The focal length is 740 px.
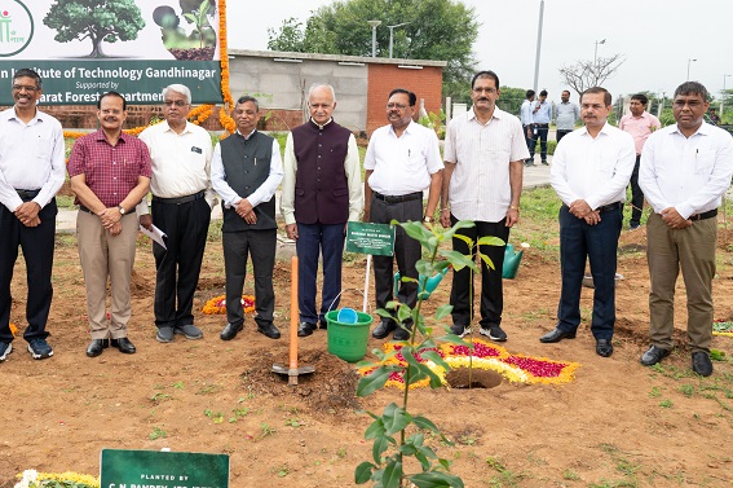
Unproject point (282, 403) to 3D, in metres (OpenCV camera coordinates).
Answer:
(-0.51, 0.95, 4.47)

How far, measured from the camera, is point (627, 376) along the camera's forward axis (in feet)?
17.1

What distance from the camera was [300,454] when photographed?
383 centimetres

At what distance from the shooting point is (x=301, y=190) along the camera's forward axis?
5524 mm

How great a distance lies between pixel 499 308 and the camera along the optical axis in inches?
230

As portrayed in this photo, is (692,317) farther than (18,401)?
Yes

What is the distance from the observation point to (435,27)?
4686 cm

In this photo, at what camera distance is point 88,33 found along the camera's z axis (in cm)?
594

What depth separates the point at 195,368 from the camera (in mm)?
4994

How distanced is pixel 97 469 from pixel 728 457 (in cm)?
318

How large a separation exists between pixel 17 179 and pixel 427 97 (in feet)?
69.7

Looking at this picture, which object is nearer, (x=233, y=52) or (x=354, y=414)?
(x=354, y=414)

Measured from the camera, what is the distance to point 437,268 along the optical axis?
2.37 meters

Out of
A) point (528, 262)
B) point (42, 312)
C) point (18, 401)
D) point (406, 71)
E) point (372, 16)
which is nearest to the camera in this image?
point (18, 401)

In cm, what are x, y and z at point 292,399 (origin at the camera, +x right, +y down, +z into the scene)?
(-45, 94, 454)

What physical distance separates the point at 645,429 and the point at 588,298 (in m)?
2.99

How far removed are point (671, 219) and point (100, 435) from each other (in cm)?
383

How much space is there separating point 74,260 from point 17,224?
10.4 feet

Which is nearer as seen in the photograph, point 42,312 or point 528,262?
point 42,312

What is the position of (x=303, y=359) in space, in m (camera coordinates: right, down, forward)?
(-0.44, 0.78, 5.09)

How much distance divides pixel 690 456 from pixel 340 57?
19061mm

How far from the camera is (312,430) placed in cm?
412

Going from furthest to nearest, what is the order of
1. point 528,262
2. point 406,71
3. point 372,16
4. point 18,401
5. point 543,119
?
point 372,16, point 406,71, point 543,119, point 528,262, point 18,401
